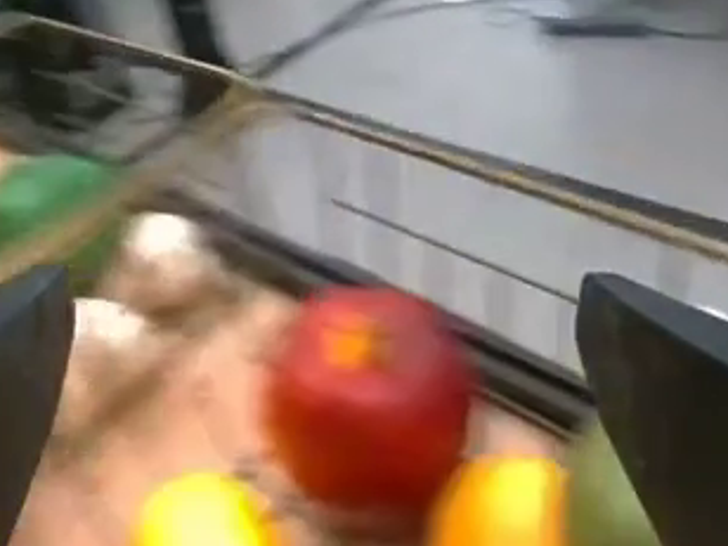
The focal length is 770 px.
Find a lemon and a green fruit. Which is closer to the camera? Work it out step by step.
Lemon: pixel (206, 537), depth ≈ 24.3 cm
Green fruit: pixel (613, 537), depth ≈ 20.1 cm
Depths: 20.1 < 24.3
Answer: green fruit
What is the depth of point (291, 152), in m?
1.900
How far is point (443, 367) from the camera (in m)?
0.251
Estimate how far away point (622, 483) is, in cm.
20.3
